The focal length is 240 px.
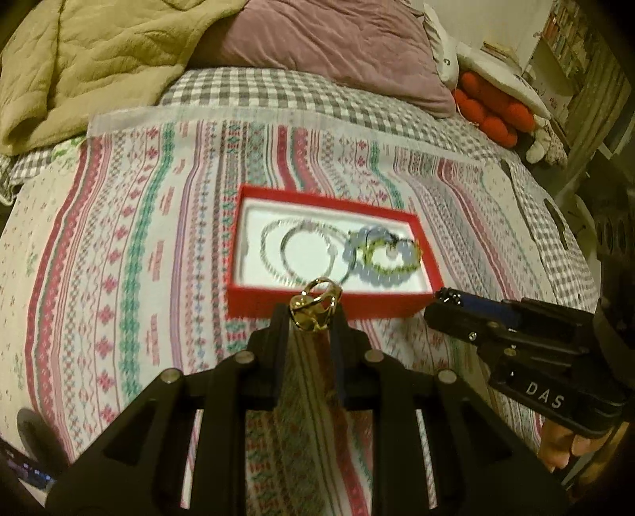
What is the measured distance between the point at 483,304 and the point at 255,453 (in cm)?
19.2

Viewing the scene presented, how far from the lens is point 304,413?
15.8cm

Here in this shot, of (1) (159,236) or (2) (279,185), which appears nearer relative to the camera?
(1) (159,236)

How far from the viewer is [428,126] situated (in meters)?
0.473

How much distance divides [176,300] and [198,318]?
0.024 meters

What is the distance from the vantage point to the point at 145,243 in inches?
7.58

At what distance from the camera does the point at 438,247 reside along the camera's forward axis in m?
0.299

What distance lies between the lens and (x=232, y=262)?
15.8 cm

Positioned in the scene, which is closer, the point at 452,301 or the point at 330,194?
the point at 452,301

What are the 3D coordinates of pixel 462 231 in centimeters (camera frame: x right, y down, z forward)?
(25.0, -3.0, 33.4)

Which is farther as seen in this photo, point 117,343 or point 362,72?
point 362,72

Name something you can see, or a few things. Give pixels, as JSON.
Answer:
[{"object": "gold metal ring", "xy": [316, 304]}]

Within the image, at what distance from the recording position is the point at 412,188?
0.345 metres

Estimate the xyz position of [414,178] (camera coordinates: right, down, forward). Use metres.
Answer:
(0.184, -0.124, 0.381)

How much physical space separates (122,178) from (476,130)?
1.011m

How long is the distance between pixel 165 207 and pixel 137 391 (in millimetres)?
177

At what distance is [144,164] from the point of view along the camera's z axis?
10.35 inches

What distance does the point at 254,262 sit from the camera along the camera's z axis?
181 mm
